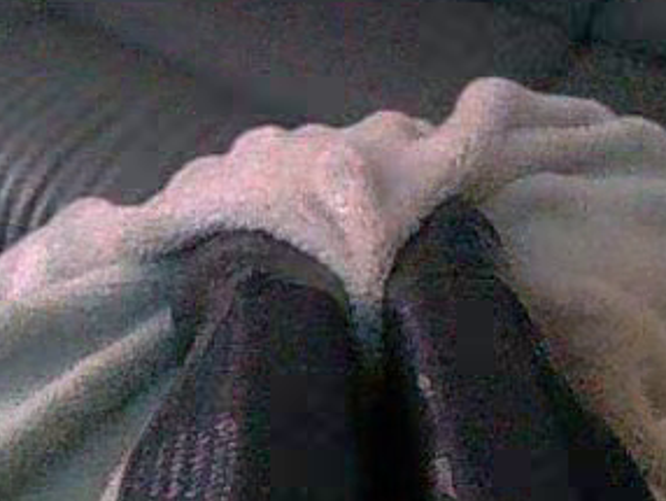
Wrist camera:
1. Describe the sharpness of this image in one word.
Blurry
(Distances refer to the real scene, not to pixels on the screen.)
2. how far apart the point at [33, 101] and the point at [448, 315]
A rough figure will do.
Roughly 59cm.
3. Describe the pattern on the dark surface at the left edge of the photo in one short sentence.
It has a series of curved, parallel ridges.
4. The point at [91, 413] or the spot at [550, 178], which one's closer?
The point at [91, 413].
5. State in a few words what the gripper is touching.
A pale, soft cloth
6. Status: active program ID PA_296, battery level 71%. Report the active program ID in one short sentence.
The active program ID is PA_296.
